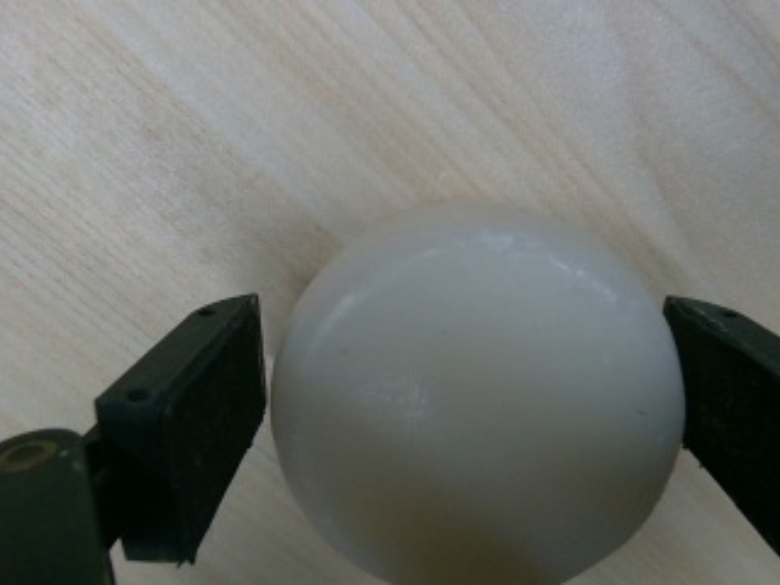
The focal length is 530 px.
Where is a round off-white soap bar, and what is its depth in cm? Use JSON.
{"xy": [476, 388], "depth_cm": 7.6}
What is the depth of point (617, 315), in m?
0.076
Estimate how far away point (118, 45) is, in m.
0.098
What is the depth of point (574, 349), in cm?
7.5
